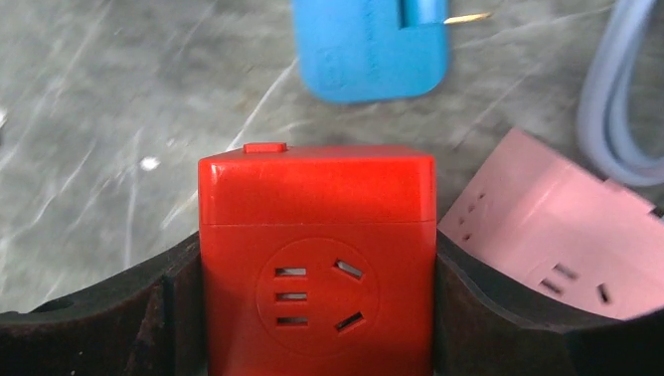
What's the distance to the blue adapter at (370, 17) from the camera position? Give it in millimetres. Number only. 155
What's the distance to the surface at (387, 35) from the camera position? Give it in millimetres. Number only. 156
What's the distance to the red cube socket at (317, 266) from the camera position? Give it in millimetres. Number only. 104
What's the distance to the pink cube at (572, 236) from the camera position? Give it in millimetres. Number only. 133
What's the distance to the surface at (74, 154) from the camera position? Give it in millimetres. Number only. 207
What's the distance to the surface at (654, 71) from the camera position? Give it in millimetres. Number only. 163
